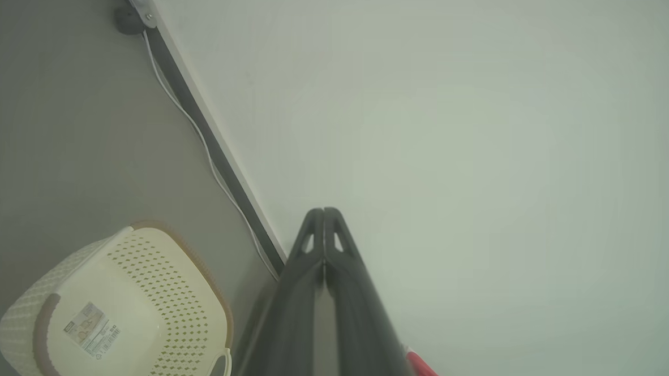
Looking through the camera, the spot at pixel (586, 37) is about 21.8 inches away.
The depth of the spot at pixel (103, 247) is 12.1 inches.
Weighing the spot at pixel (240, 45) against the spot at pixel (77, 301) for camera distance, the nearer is the spot at pixel (77, 301).
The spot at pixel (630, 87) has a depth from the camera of 23.0 inches.
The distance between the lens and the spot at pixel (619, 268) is 31.8 inches.
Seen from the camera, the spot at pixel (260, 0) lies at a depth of 23.9 inches.
